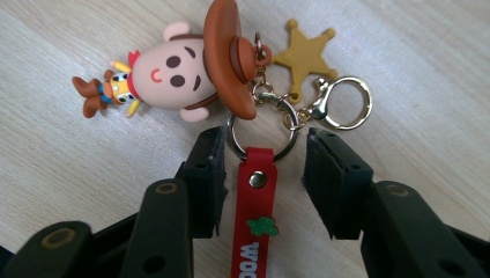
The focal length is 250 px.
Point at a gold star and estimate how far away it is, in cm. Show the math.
Pixel: (303, 55)
Edges: (272, 63), (324, 60)
Span in the image = √((324 − 272)² + (63 − 60)²) = 52 px
Actual span ≈ 2.2 cm
Depth = focal length × actual span / span in the image = 250 × 2.2 / 52 = 10.6 cm
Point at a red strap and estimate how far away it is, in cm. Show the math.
Pixel: (254, 203)
Edges: (236, 212), (271, 214)
Span in the image = √((271 − 236)² + (214 − 212)²) = 35 px
Actual span ≈ 1.5 cm
Depth = focal length × actual span / span in the image = 250 × 1.5 / 35 = 10.7 cm
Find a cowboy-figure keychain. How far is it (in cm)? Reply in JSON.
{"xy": [173, 72], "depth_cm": 9.0}
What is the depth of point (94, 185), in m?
0.11
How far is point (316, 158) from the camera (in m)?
0.09
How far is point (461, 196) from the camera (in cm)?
12.1
